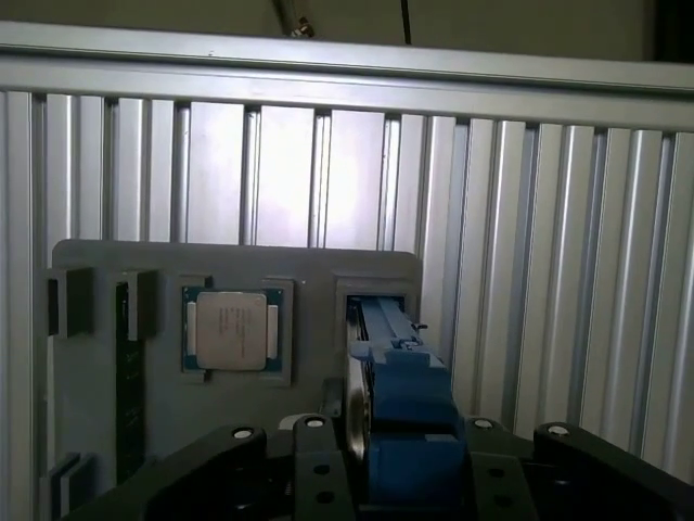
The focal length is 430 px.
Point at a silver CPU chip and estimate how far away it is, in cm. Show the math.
Pixel: (232, 317)
Edges: (230, 292), (230, 369)
Size in the image = 369 - 292 = 77 px
Real size ~ 4.1 cm
Depth = focal length * real size / size in the image = 430 * 4.1 / 77 = 22.9 cm
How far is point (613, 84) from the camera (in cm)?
23.7
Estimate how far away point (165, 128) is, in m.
0.234
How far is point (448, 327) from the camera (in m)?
0.248
